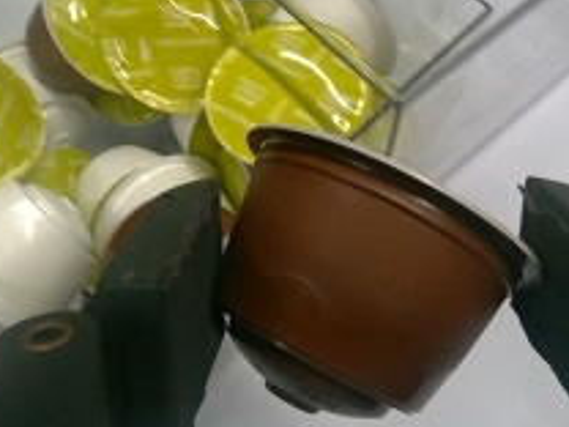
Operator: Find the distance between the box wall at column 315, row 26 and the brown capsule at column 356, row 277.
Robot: 10.8 centimeters.
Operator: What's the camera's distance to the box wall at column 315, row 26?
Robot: 16.6 centimeters.
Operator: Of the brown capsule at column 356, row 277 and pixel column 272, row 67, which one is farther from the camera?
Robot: Pixel column 272, row 67.
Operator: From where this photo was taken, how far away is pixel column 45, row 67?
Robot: 21.9 centimeters.
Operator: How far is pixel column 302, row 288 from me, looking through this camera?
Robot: 7.9 centimeters.
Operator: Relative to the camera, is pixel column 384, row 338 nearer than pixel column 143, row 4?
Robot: Yes.
